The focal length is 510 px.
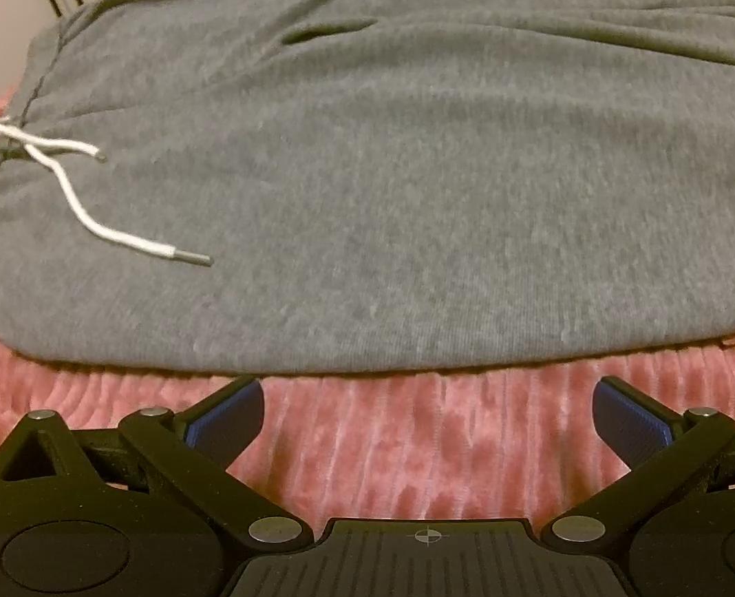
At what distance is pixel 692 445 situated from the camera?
0.251 feet

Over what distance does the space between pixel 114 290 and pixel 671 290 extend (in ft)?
0.948

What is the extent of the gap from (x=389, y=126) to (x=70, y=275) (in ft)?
0.706

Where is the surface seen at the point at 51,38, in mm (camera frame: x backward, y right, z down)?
(-460, -378, -286)

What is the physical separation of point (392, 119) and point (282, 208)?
0.267ft

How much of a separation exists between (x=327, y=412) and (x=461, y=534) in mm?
156

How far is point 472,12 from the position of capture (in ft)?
1.026

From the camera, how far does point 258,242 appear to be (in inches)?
10.66

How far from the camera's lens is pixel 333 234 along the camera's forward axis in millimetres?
260

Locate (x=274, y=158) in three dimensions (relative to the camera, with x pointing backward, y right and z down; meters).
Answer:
(-0.300, -0.057, -0.083)

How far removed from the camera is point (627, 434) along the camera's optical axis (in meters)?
0.111

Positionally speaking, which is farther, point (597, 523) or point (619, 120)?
point (619, 120)

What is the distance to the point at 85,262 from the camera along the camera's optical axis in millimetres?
286

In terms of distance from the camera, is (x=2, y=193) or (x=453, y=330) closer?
(x=453, y=330)

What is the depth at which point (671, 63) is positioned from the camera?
27.3 centimetres

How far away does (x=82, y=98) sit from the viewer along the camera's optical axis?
37.8cm

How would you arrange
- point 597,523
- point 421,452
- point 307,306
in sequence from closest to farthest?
point 597,523, point 421,452, point 307,306

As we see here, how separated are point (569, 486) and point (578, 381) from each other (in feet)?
0.150

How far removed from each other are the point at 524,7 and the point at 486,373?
0.888 ft

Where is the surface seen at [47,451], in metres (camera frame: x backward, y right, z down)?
(-0.084, -0.064, 0.030)

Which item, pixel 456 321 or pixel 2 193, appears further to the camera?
pixel 2 193

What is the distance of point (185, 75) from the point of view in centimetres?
36.6

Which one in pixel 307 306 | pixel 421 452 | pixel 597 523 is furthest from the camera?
pixel 307 306
